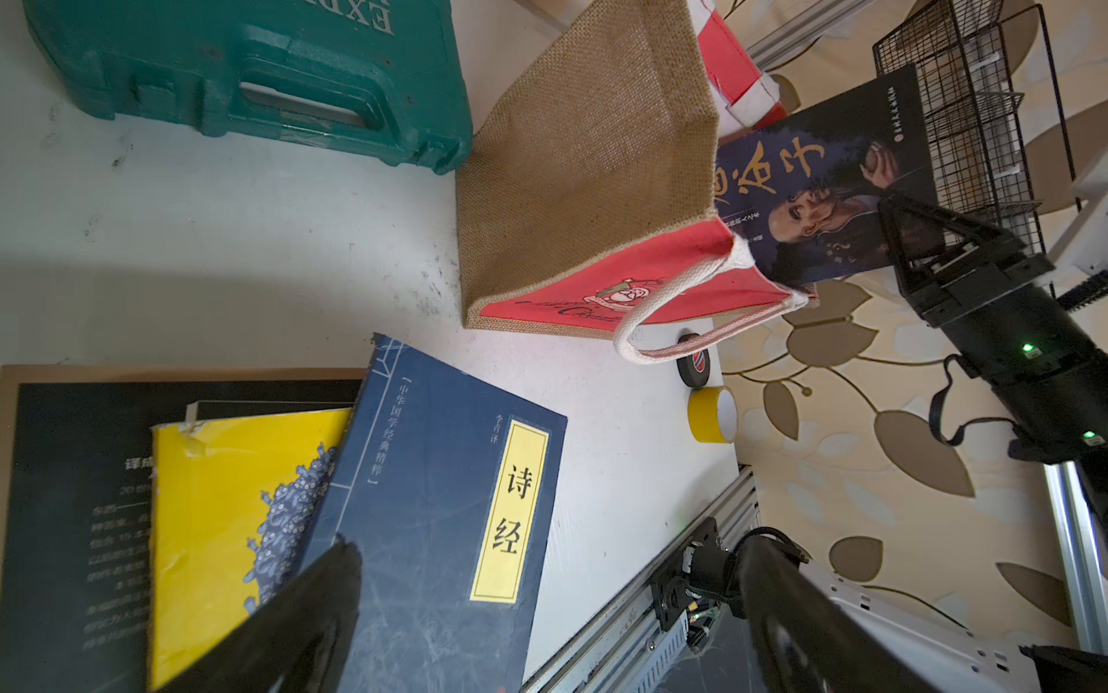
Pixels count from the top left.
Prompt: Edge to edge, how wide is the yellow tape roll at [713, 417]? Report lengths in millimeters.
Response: Roughly 84 mm.

